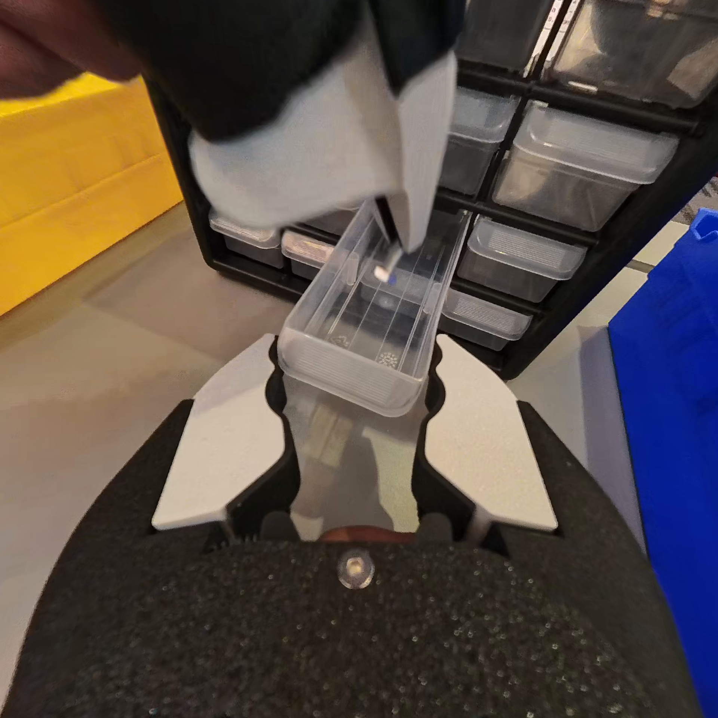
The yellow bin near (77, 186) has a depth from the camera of 8.7 inches.
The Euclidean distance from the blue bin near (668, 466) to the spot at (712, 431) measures 1.2 inches.
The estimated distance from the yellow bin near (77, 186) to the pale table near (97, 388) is 6.1 inches.
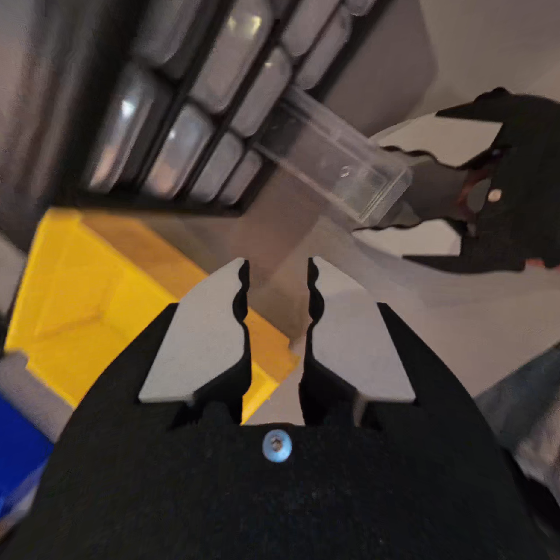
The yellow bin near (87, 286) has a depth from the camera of 13.0 inches.
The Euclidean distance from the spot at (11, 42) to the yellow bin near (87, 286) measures 12.7 inches.
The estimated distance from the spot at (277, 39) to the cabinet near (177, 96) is 3.1 inches.
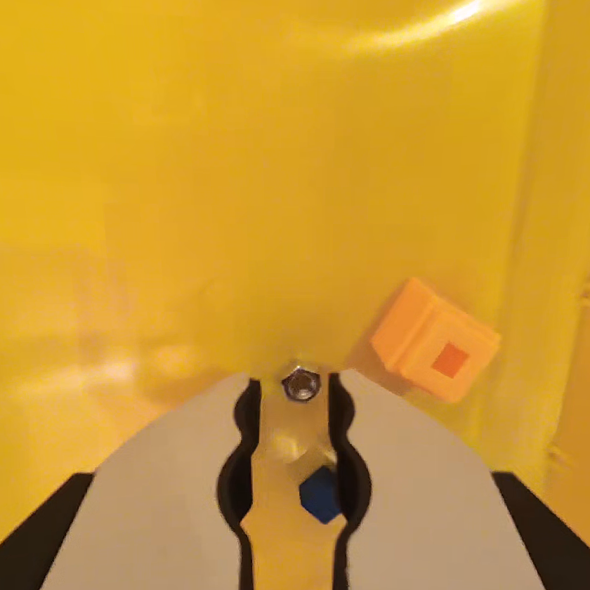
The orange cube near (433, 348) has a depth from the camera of 4.8 inches.
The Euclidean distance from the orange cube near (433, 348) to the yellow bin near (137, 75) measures 3.4 inches.
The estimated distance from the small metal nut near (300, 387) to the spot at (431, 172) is 2.4 inches.
